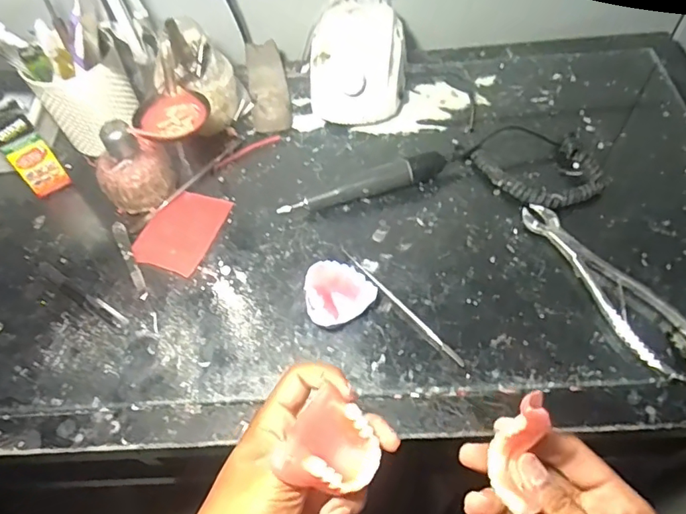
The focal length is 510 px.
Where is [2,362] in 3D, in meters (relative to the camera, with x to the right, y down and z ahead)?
(-0.308, 0.096, 0.449)

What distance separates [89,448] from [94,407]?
0.115 ft

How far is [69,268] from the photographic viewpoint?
19.78 inches

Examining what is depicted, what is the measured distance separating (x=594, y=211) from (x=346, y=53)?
12.00 inches

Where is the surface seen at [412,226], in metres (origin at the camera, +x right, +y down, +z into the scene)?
(0.070, -0.030, 0.512)

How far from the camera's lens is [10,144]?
0.495 metres

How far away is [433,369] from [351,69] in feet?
1.074

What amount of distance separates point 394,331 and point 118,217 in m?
0.314

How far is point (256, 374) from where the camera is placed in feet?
1.425

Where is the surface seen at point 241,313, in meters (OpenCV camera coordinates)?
(-0.094, 0.052, 0.465)

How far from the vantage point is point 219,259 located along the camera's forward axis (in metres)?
0.499

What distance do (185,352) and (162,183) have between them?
0.183 m

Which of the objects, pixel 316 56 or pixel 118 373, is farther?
pixel 316 56

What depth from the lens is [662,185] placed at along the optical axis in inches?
20.55

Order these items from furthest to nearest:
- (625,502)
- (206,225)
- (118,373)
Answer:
(206,225), (118,373), (625,502)

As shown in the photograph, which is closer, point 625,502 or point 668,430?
point 625,502

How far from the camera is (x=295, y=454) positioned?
0.948 feet

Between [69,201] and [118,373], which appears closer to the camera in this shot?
[118,373]

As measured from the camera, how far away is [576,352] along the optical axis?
0.433 metres

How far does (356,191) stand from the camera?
0.522m

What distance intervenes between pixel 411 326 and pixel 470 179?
18.4cm

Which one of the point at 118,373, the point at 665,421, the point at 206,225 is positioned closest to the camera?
the point at 665,421

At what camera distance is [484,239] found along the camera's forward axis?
49.8 centimetres
